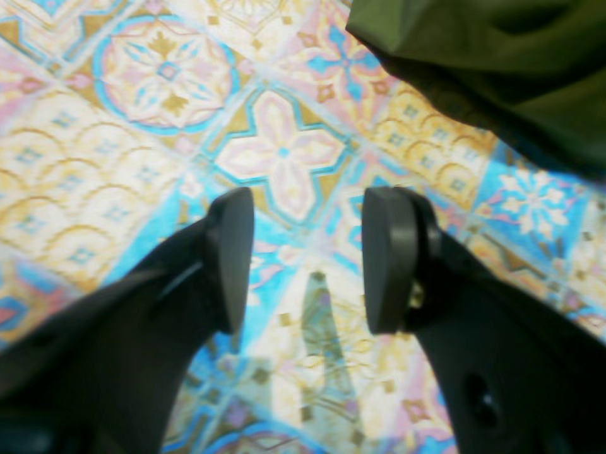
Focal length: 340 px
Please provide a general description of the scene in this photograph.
The photograph looks onto a surface covered with a colourful, tile-like pattern of floral and geometric motifs in blue, pink, yellow and white. A piece of dark green fabric appears at the upper right. Two dark, blurred gripper fingers extend into view from the lower part of the frame.
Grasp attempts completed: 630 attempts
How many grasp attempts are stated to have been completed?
It is stated that 630 attempts have been completed.
Estimate the true distance between the point at (99,157) and pixel (368,177).
16.7cm.
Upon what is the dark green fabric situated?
The dark green fabric is situated on the surface bearing the colourful tile-like pattern.
